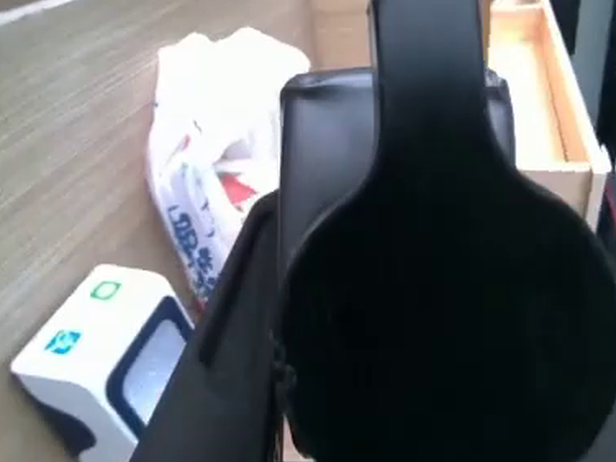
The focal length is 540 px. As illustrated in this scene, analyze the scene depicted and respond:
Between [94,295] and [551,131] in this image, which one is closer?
[94,295]

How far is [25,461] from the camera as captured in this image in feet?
1.06

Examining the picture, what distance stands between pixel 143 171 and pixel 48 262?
0.376 feet

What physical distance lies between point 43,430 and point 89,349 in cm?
7.9

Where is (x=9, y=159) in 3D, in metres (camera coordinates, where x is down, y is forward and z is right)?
(-0.040, 0.300, -0.165)

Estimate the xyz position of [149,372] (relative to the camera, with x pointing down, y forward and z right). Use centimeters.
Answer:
(8.7, 32.9, -9.6)

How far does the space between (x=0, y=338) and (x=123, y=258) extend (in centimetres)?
11.4

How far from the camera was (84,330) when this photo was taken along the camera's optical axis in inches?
12.36

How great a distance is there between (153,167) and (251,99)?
93 mm

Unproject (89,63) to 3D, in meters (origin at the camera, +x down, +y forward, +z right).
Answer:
(-0.111, 0.355, -0.143)

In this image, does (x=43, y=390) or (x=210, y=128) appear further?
(x=210, y=128)

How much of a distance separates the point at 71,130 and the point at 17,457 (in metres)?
0.20

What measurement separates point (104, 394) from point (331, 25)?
65.5 centimetres

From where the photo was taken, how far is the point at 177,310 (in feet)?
1.18

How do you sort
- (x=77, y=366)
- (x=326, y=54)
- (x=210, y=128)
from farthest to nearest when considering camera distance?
(x=326, y=54)
(x=210, y=128)
(x=77, y=366)

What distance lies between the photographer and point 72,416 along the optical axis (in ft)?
1.03

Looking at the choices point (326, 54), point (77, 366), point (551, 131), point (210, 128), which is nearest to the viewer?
point (77, 366)

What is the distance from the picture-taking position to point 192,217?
1.391ft

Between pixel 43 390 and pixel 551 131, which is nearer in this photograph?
pixel 43 390

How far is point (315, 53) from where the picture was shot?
2.716 feet

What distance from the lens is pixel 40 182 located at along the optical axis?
1.059 feet

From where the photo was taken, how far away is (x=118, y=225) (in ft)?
1.29

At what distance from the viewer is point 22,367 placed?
30.1cm
